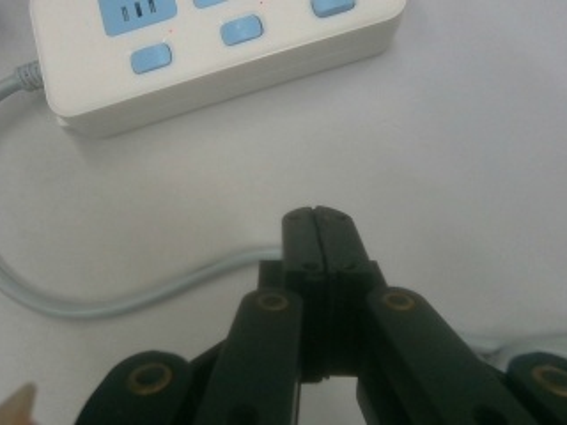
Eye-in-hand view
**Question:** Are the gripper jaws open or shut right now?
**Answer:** The jaws are shut, with the tips together.

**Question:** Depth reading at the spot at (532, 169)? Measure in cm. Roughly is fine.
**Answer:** 18

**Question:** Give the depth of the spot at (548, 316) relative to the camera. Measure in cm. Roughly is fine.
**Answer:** 17

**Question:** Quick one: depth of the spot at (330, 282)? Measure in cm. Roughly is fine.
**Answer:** 8

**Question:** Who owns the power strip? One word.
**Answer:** Unknown

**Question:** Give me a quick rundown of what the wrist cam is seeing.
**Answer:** The view looks down on a plain, pale surface with a white and blue power strip at the top left. A light grey cable runs across the surface and passes behind the dark gripper at the bottom centre. Something small and tan, out of focus, pokes in at the bottom left corner.

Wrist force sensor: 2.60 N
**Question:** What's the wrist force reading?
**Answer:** 2.60 N

